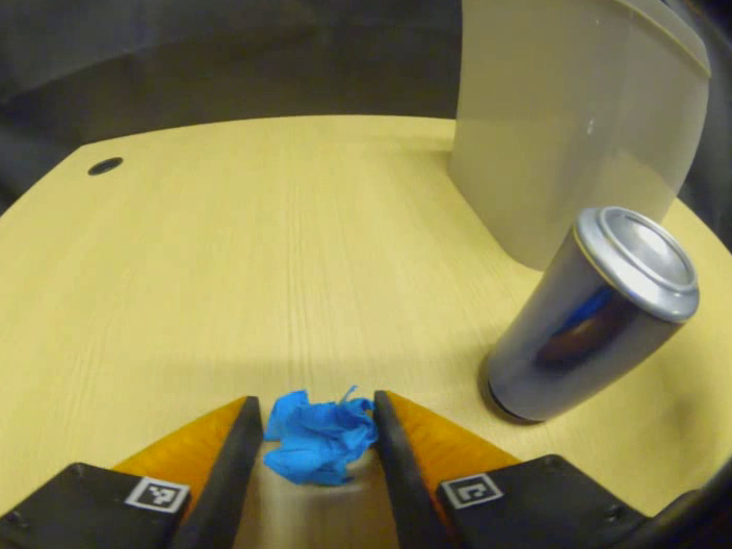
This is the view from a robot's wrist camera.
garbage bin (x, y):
[563, 96]
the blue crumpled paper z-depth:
12.7 cm
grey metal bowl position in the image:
grey metal bowl not found
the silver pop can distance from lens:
10.1 cm
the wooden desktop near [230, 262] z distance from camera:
23.8 cm
